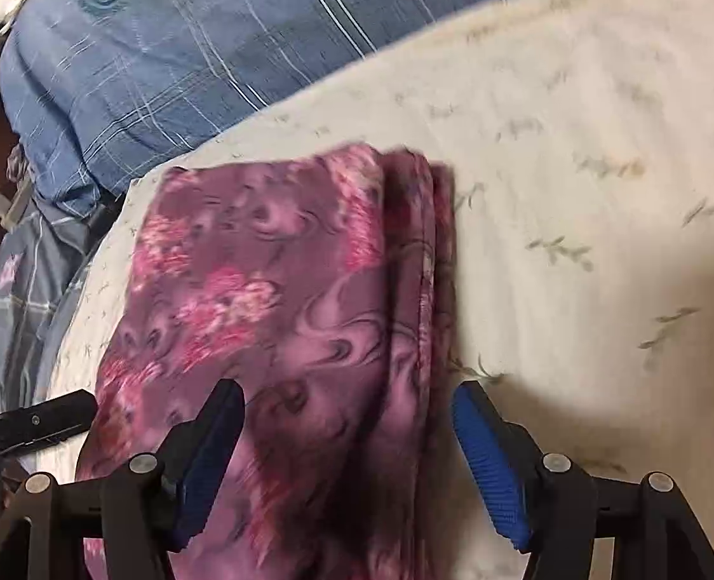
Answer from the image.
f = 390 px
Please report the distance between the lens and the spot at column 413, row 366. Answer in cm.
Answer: About 13.0 cm
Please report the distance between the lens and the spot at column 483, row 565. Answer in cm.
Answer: About 9.3 cm
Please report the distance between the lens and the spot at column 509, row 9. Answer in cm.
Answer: About 24.4 cm
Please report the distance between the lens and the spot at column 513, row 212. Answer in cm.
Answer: About 15.7 cm
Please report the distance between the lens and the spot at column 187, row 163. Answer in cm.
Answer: About 42.8 cm
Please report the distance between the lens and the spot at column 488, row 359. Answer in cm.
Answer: About 13.0 cm
